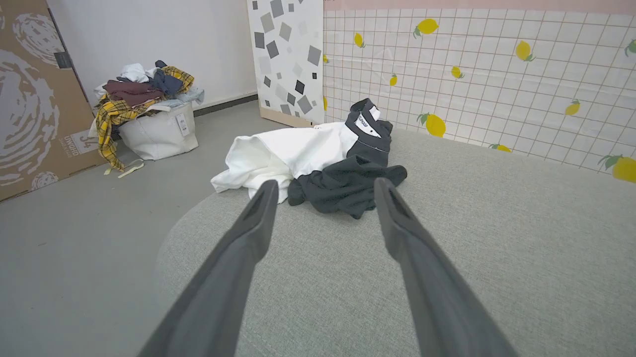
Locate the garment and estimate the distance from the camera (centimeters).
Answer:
(318, 158), 33.0 centimeters

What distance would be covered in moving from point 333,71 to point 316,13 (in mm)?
255

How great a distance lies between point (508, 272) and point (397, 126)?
0.91 meters

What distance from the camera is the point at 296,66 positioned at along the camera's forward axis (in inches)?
50.00

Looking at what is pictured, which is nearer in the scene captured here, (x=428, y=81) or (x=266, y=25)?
(x=428, y=81)

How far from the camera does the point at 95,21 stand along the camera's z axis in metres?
1.16

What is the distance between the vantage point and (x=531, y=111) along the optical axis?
0.75 meters

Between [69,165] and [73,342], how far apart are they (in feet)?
3.11

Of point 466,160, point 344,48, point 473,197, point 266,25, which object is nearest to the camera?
point 473,197

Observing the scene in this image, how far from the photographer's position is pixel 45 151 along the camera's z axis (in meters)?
1.01

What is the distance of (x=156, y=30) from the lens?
1.38m

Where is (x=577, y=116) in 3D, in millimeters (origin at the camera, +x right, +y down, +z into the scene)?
(771, -156, 685)

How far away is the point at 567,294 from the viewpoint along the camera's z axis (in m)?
0.20

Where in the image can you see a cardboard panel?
[30,93]

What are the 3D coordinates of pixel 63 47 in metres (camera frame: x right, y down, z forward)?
(-1.020, -0.497, 0.938)

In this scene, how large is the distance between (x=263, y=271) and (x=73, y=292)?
0.71 m

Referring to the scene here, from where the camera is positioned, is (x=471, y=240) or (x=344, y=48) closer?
(x=471, y=240)

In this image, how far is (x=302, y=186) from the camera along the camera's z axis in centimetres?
31.3

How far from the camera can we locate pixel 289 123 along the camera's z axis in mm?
1490
